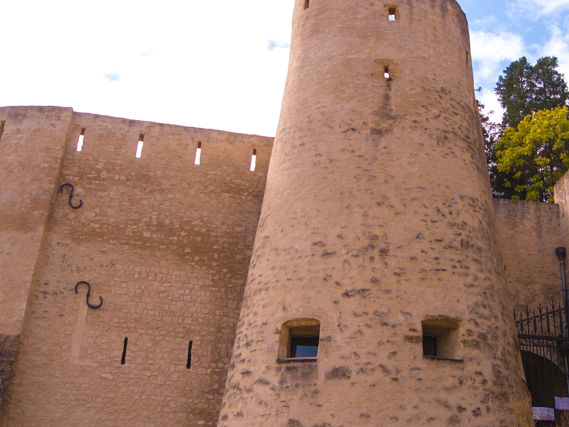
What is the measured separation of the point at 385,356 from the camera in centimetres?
900

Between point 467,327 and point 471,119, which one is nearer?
point 467,327

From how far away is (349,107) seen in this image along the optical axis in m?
10.9

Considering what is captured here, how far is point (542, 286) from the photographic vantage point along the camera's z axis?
13.9m

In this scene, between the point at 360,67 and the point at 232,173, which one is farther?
the point at 232,173

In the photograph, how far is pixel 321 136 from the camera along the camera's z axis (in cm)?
1077

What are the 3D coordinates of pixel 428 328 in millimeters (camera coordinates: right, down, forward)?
(1885, 1490, 9730)

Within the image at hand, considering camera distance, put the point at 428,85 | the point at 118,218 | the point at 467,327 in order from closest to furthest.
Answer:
the point at 467,327
the point at 428,85
the point at 118,218

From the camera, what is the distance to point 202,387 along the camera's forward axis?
12.2 metres

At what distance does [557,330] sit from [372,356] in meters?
5.97

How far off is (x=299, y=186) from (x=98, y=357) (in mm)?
4354

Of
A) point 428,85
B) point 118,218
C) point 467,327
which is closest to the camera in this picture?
point 467,327

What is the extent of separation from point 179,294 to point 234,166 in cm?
260

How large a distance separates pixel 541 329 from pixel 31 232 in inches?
351

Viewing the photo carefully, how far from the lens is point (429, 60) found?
37.5ft

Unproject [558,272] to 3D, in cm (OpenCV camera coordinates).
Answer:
(527, 114, 1407)

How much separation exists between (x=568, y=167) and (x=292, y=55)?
32.7 feet

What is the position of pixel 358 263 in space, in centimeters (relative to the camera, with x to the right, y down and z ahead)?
(96, 63, 959)

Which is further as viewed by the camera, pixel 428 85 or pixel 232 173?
pixel 232 173

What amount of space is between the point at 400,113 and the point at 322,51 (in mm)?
1700

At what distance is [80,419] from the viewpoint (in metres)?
11.7

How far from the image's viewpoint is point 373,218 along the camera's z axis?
990 centimetres

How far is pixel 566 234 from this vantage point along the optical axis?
14380 millimetres
